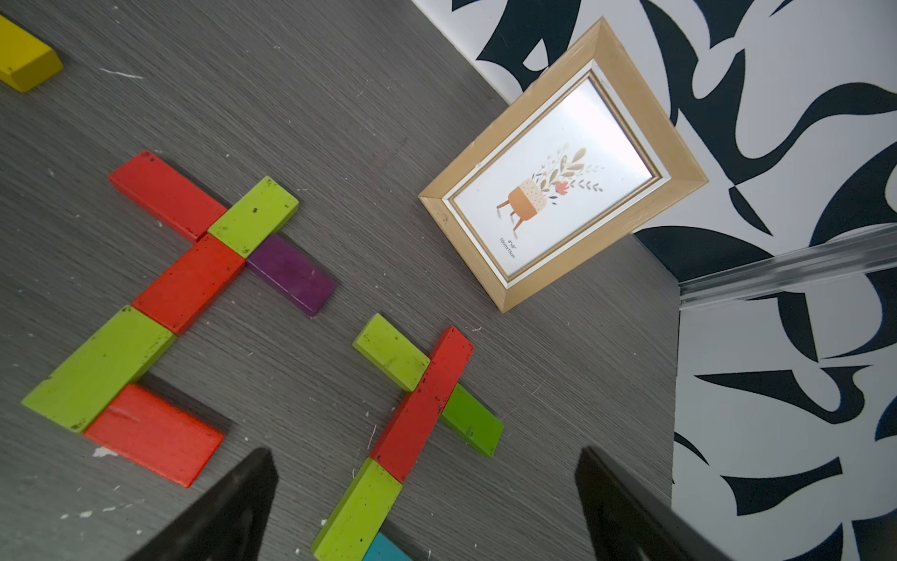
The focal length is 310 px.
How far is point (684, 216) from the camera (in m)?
0.489
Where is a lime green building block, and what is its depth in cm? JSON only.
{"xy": [344, 540], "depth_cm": 20.1}
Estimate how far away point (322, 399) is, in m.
0.231
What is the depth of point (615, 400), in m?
0.383
